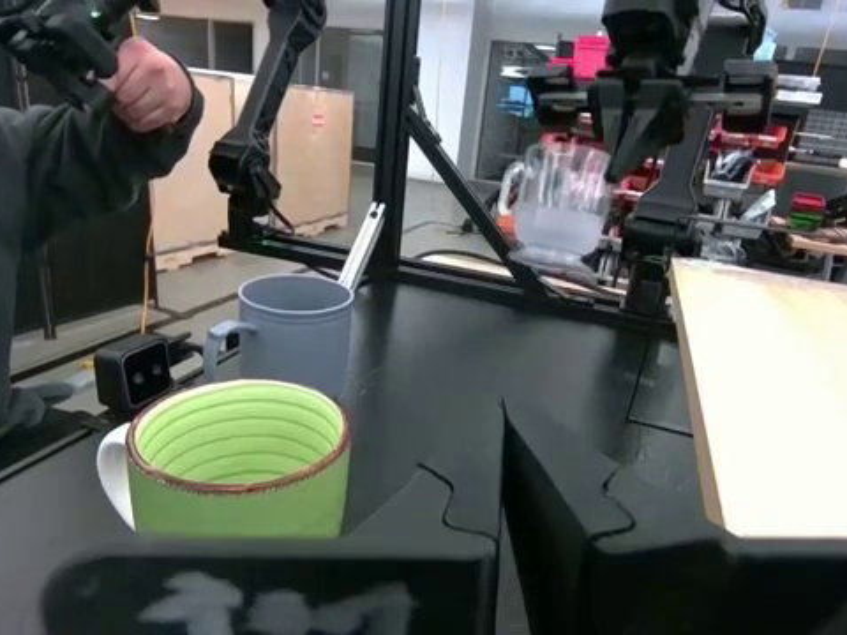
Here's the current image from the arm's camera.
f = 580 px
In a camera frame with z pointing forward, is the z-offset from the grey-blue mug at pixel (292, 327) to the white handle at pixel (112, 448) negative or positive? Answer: negative
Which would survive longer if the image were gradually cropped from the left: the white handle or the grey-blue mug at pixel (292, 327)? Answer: the grey-blue mug
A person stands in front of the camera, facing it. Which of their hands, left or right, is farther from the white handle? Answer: left
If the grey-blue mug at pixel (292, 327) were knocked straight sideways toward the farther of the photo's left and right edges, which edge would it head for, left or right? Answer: right
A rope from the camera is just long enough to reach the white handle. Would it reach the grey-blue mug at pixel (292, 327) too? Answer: no
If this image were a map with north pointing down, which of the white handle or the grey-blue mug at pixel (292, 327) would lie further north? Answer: the white handle
